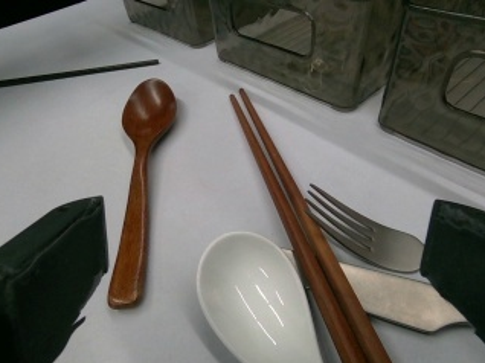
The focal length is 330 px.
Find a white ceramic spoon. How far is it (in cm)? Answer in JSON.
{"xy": [250, 293], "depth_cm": 13.6}
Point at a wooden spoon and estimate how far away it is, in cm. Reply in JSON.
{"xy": [150, 107], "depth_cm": 24.0}
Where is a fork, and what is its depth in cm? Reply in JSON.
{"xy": [386, 247], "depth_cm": 15.7}
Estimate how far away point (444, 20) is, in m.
0.156
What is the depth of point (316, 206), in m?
0.177
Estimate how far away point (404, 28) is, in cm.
17.1
